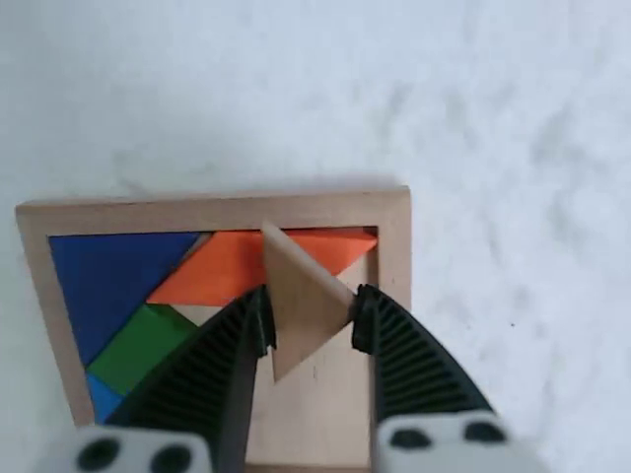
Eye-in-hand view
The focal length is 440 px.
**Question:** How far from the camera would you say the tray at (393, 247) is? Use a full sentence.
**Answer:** Measured from the camera, the tray at (393, 247) is 13.0 centimeters away.

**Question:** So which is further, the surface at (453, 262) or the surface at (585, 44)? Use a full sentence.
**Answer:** For the surface at (453, 262) versus the surface at (585, 44), the deeper object is the surface at (453, 262).

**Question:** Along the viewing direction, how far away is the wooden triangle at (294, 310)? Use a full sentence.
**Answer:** From the viewpoint of this photo, the wooden triangle at (294, 310) is 12.3 centimeters away.

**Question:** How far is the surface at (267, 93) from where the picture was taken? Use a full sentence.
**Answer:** Seen from the camera, the surface at (267, 93) lies at a depth of 12.3 centimeters.

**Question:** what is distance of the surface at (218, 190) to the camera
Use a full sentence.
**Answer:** In camera coordinates, the surface at (218, 190) has a depth of 13.4 centimeters.

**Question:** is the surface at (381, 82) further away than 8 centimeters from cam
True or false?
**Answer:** true

